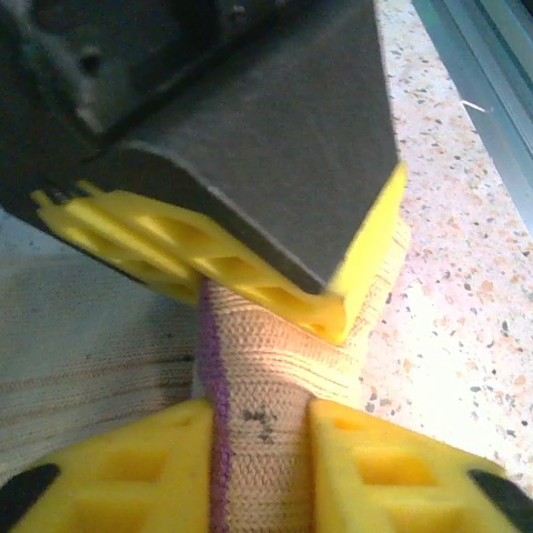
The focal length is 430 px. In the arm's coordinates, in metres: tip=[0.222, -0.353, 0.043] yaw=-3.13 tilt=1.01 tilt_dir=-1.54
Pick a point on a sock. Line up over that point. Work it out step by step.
Sock: at (262, 366)
Spot straight below the gripper: (262, 424)
Error right in the picture ≈ 0.001 m
Error up in the picture ≈ 0.007 m
Picture right, in the arm's axes = (cos(yaw), sin(yaw)) = (cos(-3.13), sin(-3.13)) = (-1.000, -0.012)
Picture up, in the arm's axes = (-sin(yaw), cos(yaw)) = (0.012, -1.000)
Move = error right * picture right + error up * picture up = 0.001 * (-1.000, -0.012) + 0.007 * (0.012, -1.000) = (-0.001, -0.007) m
Target = tip + move = (0.222, -0.353) + (-0.001, -0.007) = (0.221, -0.360) m
Length of the move = sqrt((-0.001)^2 + (-0.007)^2) = 0.007 m
Lined up already (within 0.02 m)? 0.007 < 0.02, so yes
